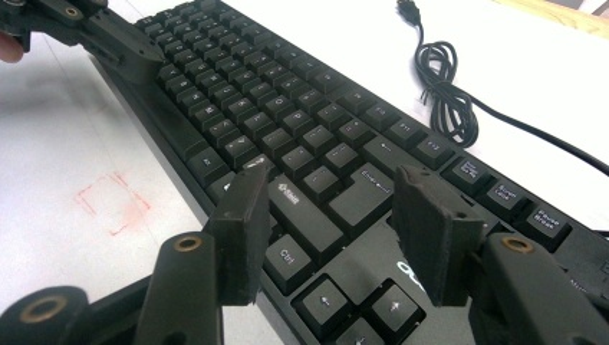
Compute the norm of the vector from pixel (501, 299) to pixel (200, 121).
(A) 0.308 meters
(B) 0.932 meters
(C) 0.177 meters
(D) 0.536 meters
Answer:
(C)
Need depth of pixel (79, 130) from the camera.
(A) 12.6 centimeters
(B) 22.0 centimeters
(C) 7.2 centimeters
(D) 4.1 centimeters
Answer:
(B)
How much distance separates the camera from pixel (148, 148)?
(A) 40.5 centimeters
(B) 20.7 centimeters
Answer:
(B)
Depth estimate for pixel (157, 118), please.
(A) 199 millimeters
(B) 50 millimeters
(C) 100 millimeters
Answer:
(A)
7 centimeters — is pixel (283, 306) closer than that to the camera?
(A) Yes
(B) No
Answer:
(B)
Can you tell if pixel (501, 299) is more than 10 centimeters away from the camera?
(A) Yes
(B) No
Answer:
(B)
